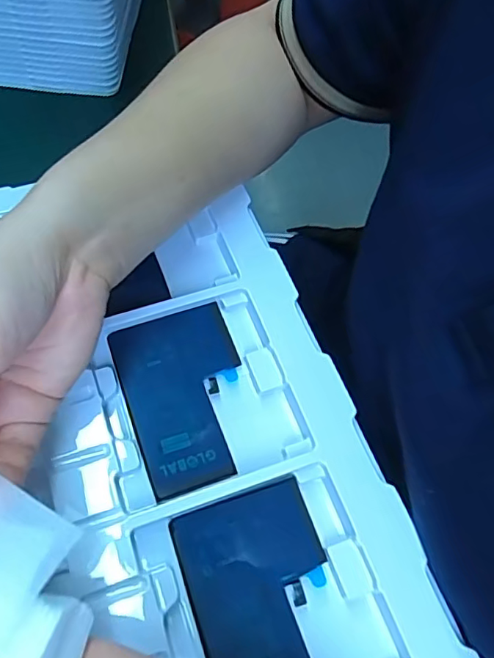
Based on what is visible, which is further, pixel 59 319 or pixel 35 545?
pixel 59 319

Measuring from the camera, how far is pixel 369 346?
0.921 ft

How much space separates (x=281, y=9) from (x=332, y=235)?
25.2cm

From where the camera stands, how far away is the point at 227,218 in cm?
32.5

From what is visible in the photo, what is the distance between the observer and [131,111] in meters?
0.266

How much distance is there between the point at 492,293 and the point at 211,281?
0.149 meters

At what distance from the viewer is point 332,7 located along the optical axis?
277mm

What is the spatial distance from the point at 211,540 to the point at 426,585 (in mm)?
99

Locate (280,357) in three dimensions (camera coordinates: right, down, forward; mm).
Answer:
(15, 14, 295)

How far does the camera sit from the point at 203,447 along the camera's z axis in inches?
10.89

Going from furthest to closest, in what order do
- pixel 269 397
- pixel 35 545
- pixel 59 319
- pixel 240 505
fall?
pixel 269 397, pixel 240 505, pixel 59 319, pixel 35 545

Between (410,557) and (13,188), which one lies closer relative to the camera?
(410,557)

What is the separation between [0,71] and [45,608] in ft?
1.219

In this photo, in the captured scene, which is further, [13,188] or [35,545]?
[13,188]

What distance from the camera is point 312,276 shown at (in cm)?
50.0

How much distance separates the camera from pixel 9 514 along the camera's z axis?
0.184 meters

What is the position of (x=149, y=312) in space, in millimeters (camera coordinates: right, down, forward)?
(-57, -10, 293)

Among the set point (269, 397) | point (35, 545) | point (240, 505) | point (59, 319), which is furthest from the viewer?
point (269, 397)

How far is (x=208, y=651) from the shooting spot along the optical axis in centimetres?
24.5

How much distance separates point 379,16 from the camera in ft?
0.847

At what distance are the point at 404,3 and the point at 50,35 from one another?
23.6 cm

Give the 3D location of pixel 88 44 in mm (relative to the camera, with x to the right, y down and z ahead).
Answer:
(-113, -203, 347)

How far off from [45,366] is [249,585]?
13.7 centimetres
